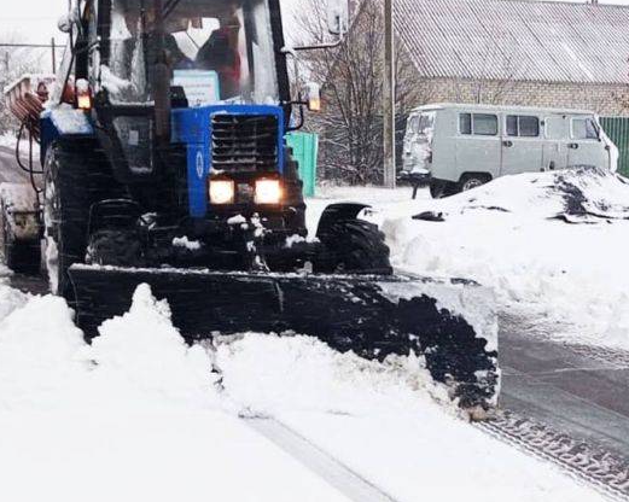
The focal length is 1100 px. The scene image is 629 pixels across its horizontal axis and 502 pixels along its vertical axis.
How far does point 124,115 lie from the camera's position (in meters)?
7.42

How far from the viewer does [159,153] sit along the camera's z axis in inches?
283

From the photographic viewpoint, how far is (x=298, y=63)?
798cm

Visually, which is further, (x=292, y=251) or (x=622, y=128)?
(x=622, y=128)

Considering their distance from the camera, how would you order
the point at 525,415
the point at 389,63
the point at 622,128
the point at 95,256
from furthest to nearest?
the point at 622,128
the point at 389,63
the point at 95,256
the point at 525,415

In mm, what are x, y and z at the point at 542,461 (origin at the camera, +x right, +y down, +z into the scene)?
(1004, 928, 4736)

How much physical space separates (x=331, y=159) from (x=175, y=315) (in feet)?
79.6

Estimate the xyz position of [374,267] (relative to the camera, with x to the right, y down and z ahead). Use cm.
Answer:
(40, 11, 728)

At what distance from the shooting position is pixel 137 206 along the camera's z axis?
745 centimetres

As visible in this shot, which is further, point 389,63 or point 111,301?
point 389,63

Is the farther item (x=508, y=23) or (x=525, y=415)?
(x=508, y=23)

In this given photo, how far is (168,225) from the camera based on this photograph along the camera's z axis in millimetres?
7241

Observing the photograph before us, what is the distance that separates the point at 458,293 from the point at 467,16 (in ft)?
118

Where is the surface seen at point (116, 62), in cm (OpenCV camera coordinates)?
(-131, -126, 752)

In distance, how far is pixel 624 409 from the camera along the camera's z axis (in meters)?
5.73

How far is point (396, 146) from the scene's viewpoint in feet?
98.4

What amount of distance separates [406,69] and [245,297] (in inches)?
1063

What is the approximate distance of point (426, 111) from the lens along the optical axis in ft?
72.2

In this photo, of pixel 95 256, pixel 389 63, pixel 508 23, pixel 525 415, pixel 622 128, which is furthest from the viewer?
pixel 508 23

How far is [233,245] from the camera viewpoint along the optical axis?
711 cm

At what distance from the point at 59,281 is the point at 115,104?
124 cm

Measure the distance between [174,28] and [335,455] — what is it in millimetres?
3889

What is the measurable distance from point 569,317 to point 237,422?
4.21m
